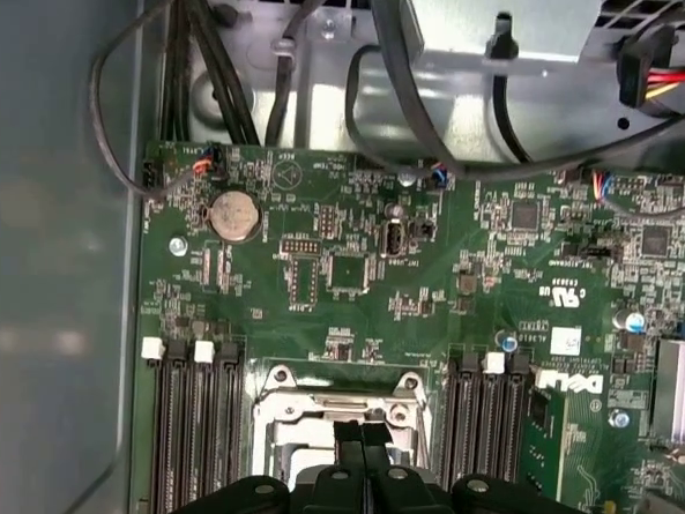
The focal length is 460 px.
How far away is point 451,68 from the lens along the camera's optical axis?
124 mm

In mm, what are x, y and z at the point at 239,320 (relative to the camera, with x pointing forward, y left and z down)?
(193, 44, 27)

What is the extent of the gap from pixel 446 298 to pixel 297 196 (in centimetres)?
7.7

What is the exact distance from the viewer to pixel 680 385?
7.40 inches

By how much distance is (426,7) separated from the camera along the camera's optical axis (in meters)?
0.111

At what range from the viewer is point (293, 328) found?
19.4 cm

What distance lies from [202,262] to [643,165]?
0.204 metres

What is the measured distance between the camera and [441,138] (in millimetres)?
207

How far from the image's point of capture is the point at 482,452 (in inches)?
7.67

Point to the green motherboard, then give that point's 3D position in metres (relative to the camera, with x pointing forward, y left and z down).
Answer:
(311, 278), at (0.194, 0.013, 0.009)

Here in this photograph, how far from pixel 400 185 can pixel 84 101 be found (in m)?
0.120

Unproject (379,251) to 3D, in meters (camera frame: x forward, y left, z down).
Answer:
(0.194, -0.016, -0.002)

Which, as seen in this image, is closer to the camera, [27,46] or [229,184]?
[27,46]

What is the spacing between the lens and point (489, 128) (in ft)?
0.680

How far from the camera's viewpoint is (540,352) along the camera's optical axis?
0.651 ft

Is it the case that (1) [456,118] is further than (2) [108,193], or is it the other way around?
(1) [456,118]

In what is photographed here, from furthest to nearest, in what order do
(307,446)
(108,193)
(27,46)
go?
(307,446) > (108,193) > (27,46)

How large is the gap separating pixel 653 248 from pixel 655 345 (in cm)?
4.3
